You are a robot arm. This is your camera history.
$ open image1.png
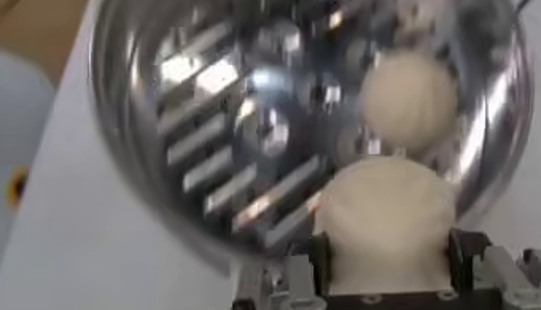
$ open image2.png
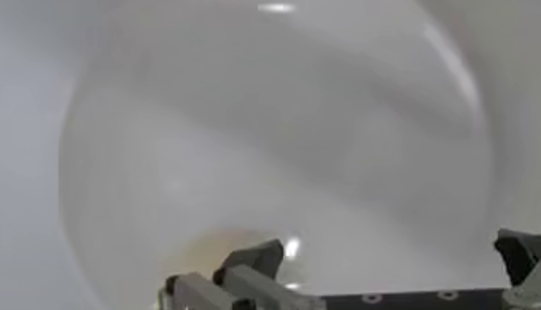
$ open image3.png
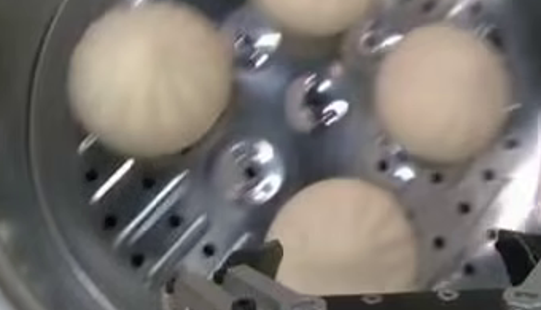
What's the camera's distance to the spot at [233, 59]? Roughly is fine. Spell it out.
Twenty-nine centimetres
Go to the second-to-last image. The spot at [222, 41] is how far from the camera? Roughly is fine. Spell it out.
Forty centimetres
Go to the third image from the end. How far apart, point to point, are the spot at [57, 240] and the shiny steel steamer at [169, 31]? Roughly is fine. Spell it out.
Twenty-four centimetres
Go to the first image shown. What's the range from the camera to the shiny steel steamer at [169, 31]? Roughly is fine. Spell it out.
Forty-three centimetres
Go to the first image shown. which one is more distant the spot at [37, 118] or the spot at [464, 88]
The spot at [37, 118]
